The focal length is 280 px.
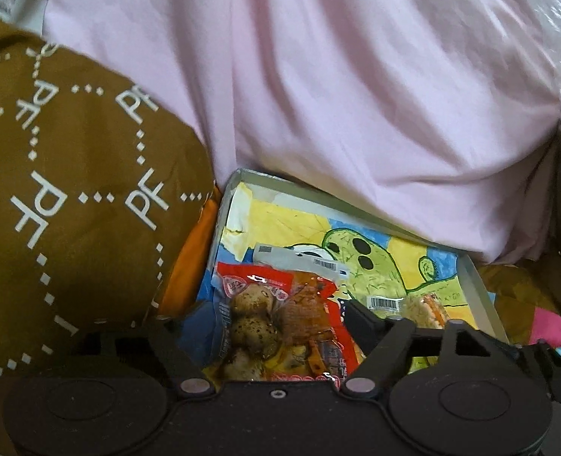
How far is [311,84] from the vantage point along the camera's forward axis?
23.8 cm

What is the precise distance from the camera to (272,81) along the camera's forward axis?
0.759 feet

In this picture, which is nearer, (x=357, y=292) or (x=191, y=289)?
(x=191, y=289)

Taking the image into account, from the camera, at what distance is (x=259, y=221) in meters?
0.279

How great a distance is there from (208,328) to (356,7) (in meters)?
0.309

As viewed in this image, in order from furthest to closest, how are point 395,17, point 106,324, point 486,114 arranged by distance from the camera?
point 486,114
point 395,17
point 106,324

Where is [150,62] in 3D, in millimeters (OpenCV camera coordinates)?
(-116, -150, 203)

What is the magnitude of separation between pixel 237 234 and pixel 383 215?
163 mm

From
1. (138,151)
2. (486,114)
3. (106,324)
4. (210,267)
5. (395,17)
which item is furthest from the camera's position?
(486,114)

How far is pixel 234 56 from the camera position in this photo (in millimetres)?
218

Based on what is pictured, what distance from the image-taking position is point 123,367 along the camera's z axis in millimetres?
60

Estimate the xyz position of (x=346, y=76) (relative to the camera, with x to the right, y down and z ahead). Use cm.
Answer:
(6.6, -15.3, 24.9)

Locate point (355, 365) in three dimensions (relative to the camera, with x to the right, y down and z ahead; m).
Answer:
(0.051, 0.092, 0.170)

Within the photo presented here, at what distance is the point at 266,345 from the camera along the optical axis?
163mm

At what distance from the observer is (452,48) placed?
24.8cm

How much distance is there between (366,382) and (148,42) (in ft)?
0.936

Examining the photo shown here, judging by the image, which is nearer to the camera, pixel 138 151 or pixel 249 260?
pixel 138 151

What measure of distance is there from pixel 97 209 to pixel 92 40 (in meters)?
0.197

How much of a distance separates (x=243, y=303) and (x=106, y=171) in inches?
4.67

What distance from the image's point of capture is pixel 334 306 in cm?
20.5

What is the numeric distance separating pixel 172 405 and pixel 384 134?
30.0 cm

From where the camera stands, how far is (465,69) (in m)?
0.264

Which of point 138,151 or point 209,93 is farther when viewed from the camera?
point 209,93
